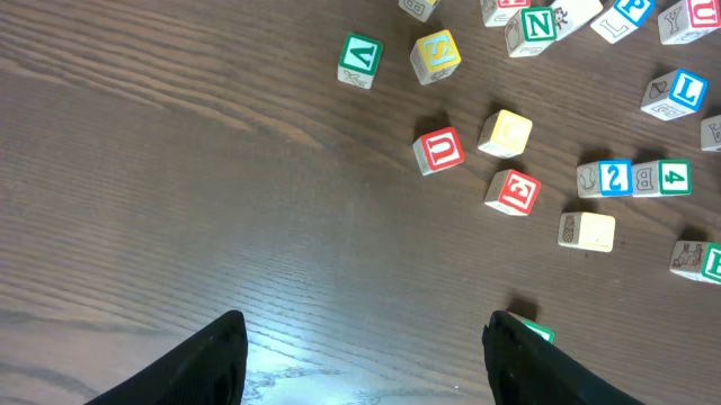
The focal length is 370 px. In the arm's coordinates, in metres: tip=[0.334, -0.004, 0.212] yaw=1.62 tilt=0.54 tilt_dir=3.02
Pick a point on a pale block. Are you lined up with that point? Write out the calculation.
Pale block: at (674, 95)
Where the gripper would land: (336, 261)
Error right in the image ≈ 0.288 m
Error up in the image ≈ 0.145 m
Image right, in the arm's axes = (cos(yaw), sin(yaw)) = (cos(1.62), sin(1.62)) = (-0.049, 0.999)
Image up, in the arm's axes = (-sin(yaw), cos(yaw)) = (-0.999, -0.049)
Move = error right × image right + error up × image up = 0.288 × (-0.049, 0.999) + 0.145 × (-0.999, -0.049) = (-0.159, 0.281) m
Goal = tip + move = (0.334, -0.004) + (-0.159, 0.281) = (0.175, 0.277) m
Length of the move = √((-0.159)² + 0.281²) = 0.323 m
Lined up (within 0.02 m)? 0.323 ≥ 0.02, so no
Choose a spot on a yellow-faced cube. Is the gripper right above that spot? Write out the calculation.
Yellow-faced cube: at (507, 128)
Where the gripper would land: (336, 261)
Error right in the image ≈ 0.138 m
Error up in the image ≈ 0.111 m
Image right, in the arm's axes = (cos(yaw), sin(yaw)) = (cos(1.62), sin(1.62)) = (-0.049, 0.999)
Image up, in the arm's axes = (-sin(yaw), cos(yaw)) = (-0.999, -0.049)
Move = error right × image right + error up × image up = 0.138 × (-0.049, 0.999) + 0.111 × (-0.999, -0.049) = (-0.118, 0.132) m
Goal = tip + move = (0.334, -0.004) + (-0.118, 0.132) = (0.216, 0.128) m
Length of the move = √((-0.118)² + 0.132²) = 0.177 m
Lined up (within 0.02 m)? 0.177 ≥ 0.02, so no
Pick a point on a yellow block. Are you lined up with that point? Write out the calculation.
Yellow block: at (436, 45)
Where the gripper would land: (336, 261)
Error right in the image ≈ 0.079 m
Error up in the image ≈ 0.178 m
Image right, in the arm's axes = (cos(yaw), sin(yaw)) = (cos(1.62), sin(1.62)) = (-0.049, 0.999)
Image up, in the arm's axes = (-sin(yaw), cos(yaw)) = (-0.999, -0.049)
Move = error right × image right + error up × image up = 0.079 × (-0.049, 0.999) + 0.178 × (-0.999, -0.049) = (-0.182, 0.070) m
Goal = tip + move = (0.334, -0.004) + (-0.182, 0.070) = (0.152, 0.066) m
Length of the move = √((-0.182)² + 0.070²) = 0.195 m
Lined up (within 0.02 m)? 0.195 ≥ 0.02, so no
